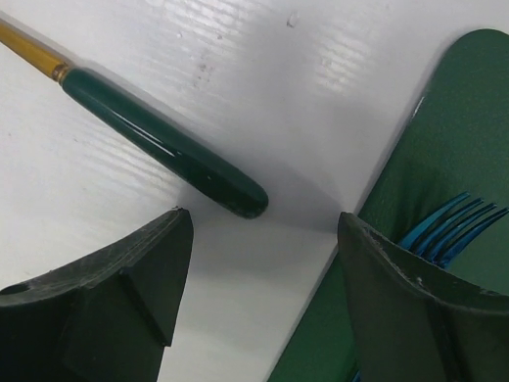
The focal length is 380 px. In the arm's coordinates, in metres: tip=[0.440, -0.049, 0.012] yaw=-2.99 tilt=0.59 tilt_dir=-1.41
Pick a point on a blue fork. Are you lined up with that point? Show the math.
Blue fork: pixel (430, 240)
Spot straight below the gripper: (262, 217)
Offset right in the image ≈ 0.065 m
Offset up in the image ≈ -0.008 m
Image right, in the arm's axes = (cos(yaw), sin(yaw)) = (cos(-2.99), sin(-2.99)) = (-0.989, -0.151)
Image up, in the arm's axes = (-sin(yaw), cos(yaw)) = (0.151, -0.989)
Move = offset right × image right + offset up × image up = 0.065 × (-0.989, -0.151) + (-0.008) × (0.151, -0.989) = (-0.065, -0.002) m
New position = tip + move = (0.440, -0.049) + (-0.065, -0.002) = (0.375, -0.051) m
Distance to move = √((-0.065)² + (-0.002)²) = 0.065 m
Lined up (within 0.02 m)? 0.065 ≥ 0.02, so no
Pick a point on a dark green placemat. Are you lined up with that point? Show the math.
Dark green placemat: pixel (495, 132)
Spot straight below the gripper: (262, 217)
Offset right in the image ≈ 0.084 m
Offset up in the image ≈ 0.035 m
Image right, in the arm's axes = (cos(yaw), sin(yaw)) = (cos(-2.99), sin(-2.99)) = (-0.989, -0.151)
Image up, in the arm's axes = (-sin(yaw), cos(yaw)) = (0.151, -0.989)
Move = offset right × image right + offset up × image up = 0.084 × (-0.989, -0.151) + 0.035 × (0.151, -0.989) = (-0.078, -0.047) m
New position = tip + move = (0.440, -0.049) + (-0.078, -0.047) = (0.362, -0.096) m
Distance to move = √((-0.078)² + (-0.047)²) = 0.091 m
Lined up (within 0.02 m)? 0.091 ≥ 0.02, so no
